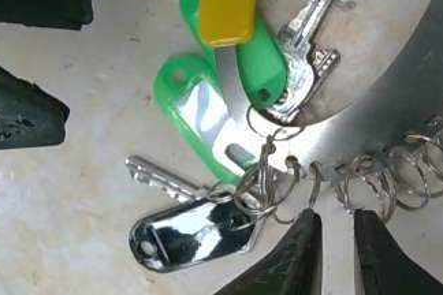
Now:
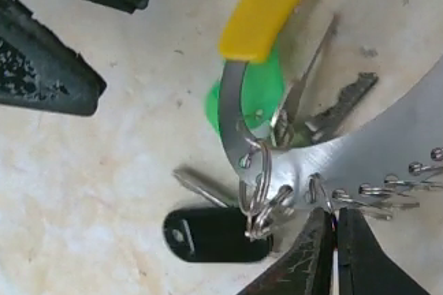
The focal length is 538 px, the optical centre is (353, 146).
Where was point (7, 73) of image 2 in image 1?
moved
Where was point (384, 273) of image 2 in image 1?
on the gripper
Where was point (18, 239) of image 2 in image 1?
[18, 265]
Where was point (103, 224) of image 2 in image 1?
[99, 238]
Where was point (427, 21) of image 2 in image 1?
out of view
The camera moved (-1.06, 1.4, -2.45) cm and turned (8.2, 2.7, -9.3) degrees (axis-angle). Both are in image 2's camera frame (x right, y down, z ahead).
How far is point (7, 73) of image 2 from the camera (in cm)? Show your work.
In image 1: it moved, so can't triangulate
Estimated depth ≈ 11.5 cm
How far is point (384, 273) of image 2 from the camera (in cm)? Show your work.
In image 1: it moves with the camera, so can't triangulate
Estimated depth ≈ 9.7 cm
